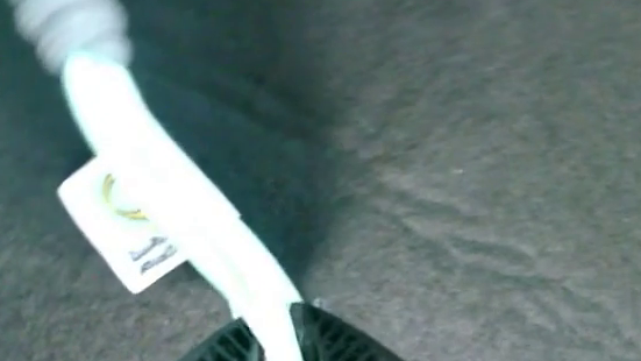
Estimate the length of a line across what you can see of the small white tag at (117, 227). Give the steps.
Actual size ≈ 3.1 cm
Edges: (72, 174), (160, 277)
Apparent size = √((160 - 72)² + (277 - 174)²) = 135 px
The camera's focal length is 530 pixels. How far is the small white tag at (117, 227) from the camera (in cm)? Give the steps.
Depth = focal length × actual size / apparent size = 530 × 3.1 / 135 = 12.2 cm
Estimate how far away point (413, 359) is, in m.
0.156
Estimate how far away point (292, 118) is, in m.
0.129
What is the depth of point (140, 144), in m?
0.106
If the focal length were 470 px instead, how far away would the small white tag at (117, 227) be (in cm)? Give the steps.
Depth = focal length × actual size / apparent size = 470 × 3.1 / 135 = 10.8 cm
